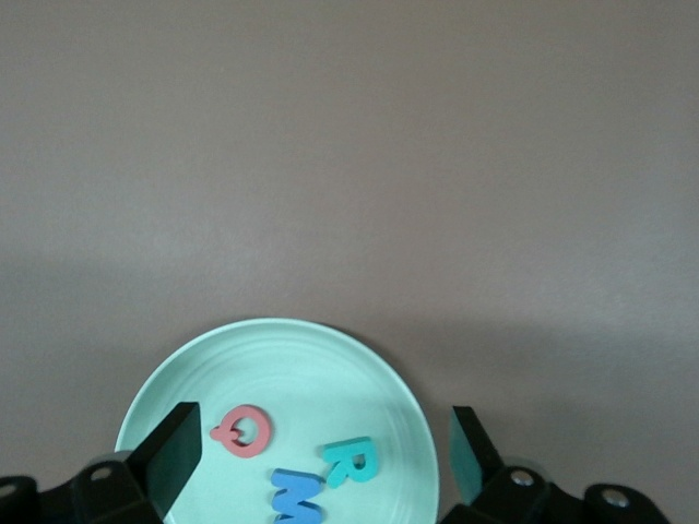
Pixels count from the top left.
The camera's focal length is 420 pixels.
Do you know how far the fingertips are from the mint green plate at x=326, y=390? Roughly 11.6 centimetres
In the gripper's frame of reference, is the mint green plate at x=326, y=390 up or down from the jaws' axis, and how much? Down by 2.9 centimetres
